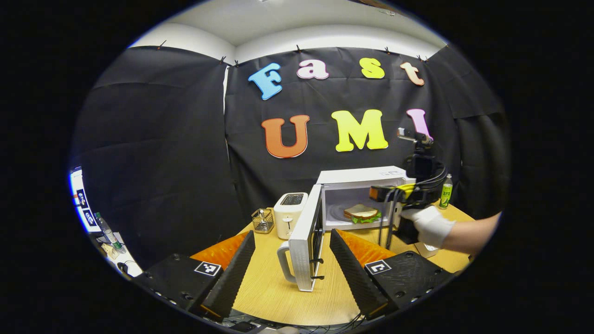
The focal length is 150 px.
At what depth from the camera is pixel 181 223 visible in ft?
1.934

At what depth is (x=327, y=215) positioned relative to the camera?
0.624 metres

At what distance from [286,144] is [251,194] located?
1.457ft

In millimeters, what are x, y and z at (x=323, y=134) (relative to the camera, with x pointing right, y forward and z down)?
(172, 860, -239)

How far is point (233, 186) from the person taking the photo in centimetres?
92.3

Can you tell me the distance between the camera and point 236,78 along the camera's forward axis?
33.44 inches

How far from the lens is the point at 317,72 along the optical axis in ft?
2.611

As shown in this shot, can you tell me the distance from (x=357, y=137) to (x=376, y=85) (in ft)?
1.541

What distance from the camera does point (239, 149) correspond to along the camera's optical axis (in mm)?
905

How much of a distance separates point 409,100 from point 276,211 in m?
1.144

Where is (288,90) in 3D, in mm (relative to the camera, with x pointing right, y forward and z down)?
(-44, 845, -592)

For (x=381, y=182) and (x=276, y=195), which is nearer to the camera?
(x=381, y=182)

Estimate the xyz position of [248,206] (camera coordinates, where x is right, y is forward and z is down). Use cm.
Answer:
(-33.1, 97.5, 29.4)

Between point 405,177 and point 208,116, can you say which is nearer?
point 405,177

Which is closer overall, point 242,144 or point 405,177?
point 405,177

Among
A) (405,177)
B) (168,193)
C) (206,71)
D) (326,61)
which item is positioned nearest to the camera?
(405,177)

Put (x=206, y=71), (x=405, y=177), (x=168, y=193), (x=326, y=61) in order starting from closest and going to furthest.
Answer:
(x=405, y=177) → (x=168, y=193) → (x=206, y=71) → (x=326, y=61)

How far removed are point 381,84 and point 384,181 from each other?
82.9 centimetres

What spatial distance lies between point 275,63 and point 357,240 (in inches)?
47.32

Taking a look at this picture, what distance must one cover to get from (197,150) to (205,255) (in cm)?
82.1

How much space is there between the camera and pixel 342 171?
0.674 metres

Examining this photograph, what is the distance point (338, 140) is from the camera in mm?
852

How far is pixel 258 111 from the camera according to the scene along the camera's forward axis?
879 millimetres
